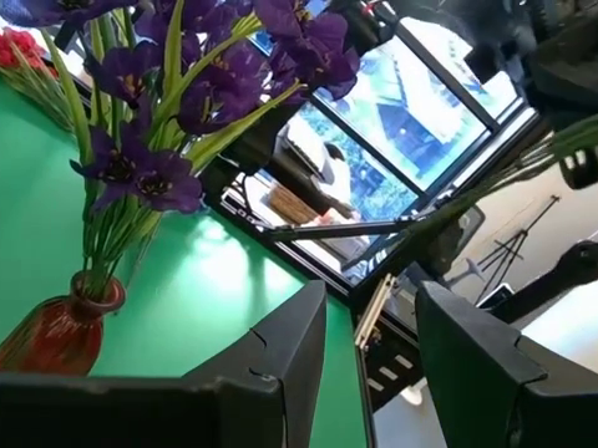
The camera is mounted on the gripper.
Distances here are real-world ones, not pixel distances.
What is the distance between the point at 308,135 and the point at 49,248, measured point to point?
Answer: The actual distance between the point at 308,135 and the point at 49,248 is close to 41 in.
Give the depth of the point at 420,188 relative to the camera.
Answer: In this image, the depth of the point at 420,188 is roughly 141 in.
what is distance of the point at 530,263 to the camera
Answer: The point at 530,263 is at a depth of 131 in.
Tell me the distance from the camera to the point at 391,388.
Answer: From where the picture was taken, the point at 391,388 is about 36 in away.
How far is the point at 308,135 from where the picture was taken?
Answer: Looking through the camera, the point at 308,135 is about 54 in away.
Is the point at 49,248 or is the point at 131,82 the farther one from the camera?
Answer: Of the pair the point at 49,248 and the point at 131,82, the one farther out is the point at 49,248.
